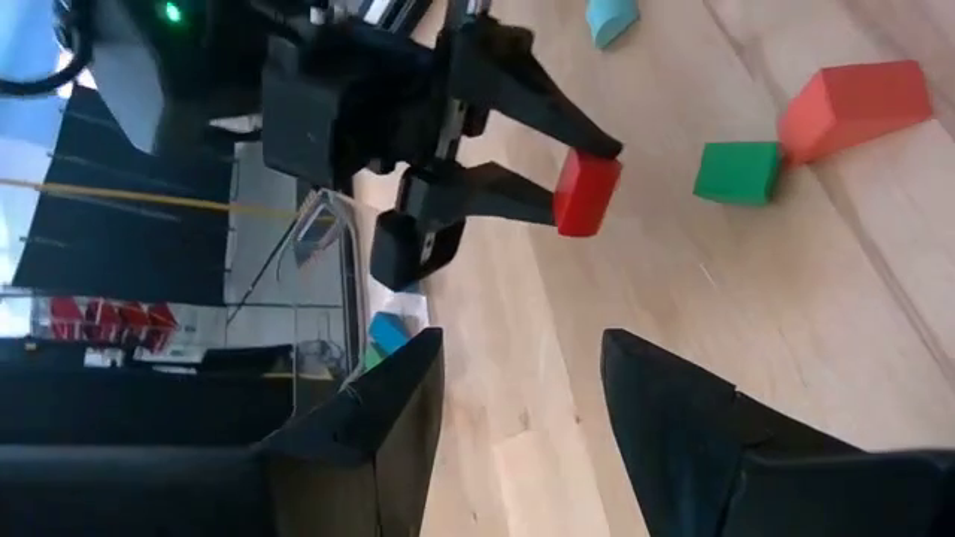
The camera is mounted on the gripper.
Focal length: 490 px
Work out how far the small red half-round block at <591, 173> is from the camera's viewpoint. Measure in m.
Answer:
Around 0.194 m.
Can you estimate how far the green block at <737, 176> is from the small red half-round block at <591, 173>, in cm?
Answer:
I'd say 10.2 cm.
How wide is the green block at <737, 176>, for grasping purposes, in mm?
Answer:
Approximately 37 mm.
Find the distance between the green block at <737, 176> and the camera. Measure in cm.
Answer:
About 24.6 cm.
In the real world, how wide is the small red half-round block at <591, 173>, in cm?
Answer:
It measures about 2.4 cm.
